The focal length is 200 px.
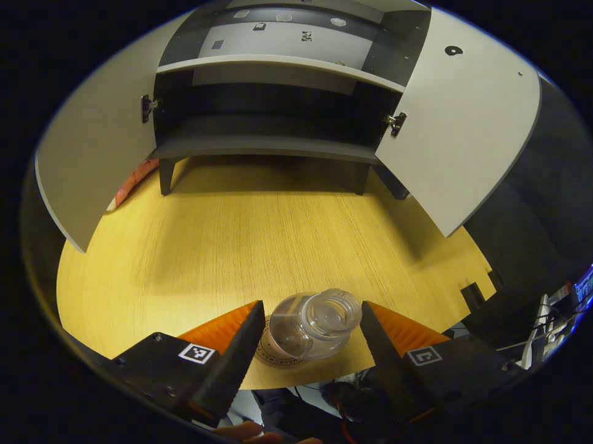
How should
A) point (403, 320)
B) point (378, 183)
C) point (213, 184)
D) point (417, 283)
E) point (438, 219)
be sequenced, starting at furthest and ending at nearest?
point (378, 183) → point (213, 184) → point (417, 283) → point (438, 219) → point (403, 320)

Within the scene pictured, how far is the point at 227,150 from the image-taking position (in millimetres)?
298

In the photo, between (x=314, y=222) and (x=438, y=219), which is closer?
(x=438, y=219)

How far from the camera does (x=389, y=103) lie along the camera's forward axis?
0.32m

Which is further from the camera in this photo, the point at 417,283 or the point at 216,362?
the point at 417,283

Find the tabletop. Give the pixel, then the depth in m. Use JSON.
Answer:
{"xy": [265, 246], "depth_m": 0.322}

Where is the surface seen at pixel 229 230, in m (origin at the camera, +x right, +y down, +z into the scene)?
(-0.117, 0.017, 0.331)

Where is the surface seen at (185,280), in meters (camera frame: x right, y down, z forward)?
(-0.170, 0.099, 0.253)

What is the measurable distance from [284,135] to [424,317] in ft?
1.59

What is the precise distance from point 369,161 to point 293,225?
21.2cm

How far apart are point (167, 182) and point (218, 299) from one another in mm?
279

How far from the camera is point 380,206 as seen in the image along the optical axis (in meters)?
0.45

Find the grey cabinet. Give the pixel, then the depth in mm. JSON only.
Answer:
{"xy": [265, 147], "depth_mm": 316}

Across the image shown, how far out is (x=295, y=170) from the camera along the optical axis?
1.602 ft

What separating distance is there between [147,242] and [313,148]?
1.183 feet

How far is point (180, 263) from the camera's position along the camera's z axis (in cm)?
26.9

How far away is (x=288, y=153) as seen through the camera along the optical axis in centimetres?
32.7

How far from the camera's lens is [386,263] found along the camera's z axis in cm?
33.8

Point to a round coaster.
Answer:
[273, 357]

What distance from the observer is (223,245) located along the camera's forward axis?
30.9 centimetres
